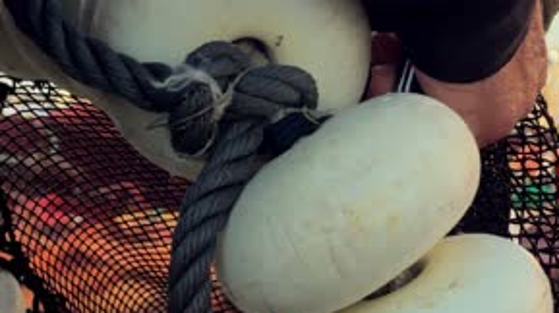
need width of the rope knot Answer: 7.4 cm.
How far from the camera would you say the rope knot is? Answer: 89.4 cm.
